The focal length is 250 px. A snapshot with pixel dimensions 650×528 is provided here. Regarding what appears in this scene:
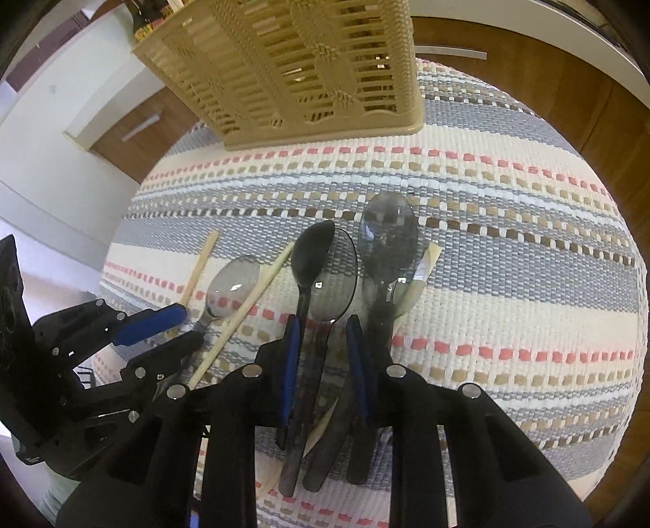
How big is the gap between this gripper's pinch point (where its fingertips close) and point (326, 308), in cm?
1.5

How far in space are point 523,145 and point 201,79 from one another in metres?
0.243

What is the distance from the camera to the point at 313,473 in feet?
0.346

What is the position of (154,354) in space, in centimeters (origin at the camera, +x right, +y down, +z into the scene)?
(-10.2, 5.4, 11.8)

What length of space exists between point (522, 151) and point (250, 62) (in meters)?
0.199

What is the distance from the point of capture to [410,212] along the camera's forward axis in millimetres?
141

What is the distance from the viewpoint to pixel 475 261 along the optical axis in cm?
12.3

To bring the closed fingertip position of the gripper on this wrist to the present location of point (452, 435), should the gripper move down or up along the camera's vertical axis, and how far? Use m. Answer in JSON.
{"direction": "down", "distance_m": 0.019}

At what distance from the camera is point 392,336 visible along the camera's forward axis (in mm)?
127

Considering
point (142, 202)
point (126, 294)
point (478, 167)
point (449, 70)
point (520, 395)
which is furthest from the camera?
point (142, 202)

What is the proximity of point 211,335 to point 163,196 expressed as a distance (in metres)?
0.181

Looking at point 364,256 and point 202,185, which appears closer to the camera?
point 364,256

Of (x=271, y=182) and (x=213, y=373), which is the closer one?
(x=213, y=373)

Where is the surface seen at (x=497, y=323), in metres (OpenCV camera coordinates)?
(0.094, 0.032, 0.110)

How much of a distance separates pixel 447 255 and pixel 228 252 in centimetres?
14.9

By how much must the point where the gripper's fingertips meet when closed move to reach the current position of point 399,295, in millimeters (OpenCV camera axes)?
(40, -20, 1)

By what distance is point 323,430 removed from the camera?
12.0cm

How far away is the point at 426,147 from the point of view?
0.153 metres

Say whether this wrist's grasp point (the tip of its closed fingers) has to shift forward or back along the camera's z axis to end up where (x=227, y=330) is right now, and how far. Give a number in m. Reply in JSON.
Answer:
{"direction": "forward", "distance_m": 0.029}

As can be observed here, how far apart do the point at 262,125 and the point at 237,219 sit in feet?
0.264

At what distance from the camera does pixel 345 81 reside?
12.6cm

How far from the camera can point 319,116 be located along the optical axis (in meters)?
0.161

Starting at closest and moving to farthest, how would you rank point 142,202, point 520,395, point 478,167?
point 520,395 → point 478,167 → point 142,202

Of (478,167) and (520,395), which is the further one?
(478,167)

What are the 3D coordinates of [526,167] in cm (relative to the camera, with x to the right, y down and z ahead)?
(14.4, -6.9, 12.4)

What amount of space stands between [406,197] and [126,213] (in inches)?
13.72

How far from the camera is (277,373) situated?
0.080 metres
